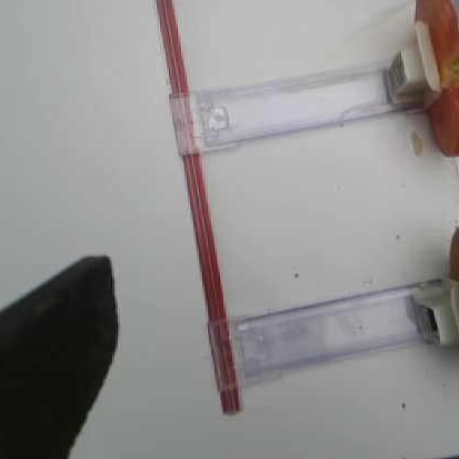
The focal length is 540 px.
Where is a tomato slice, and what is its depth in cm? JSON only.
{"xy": [450, 113], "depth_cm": 28.6}
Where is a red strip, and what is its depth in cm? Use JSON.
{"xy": [226, 376], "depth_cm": 32.1}
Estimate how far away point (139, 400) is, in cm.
31.9
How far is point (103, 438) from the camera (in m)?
0.32
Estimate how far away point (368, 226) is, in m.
0.33
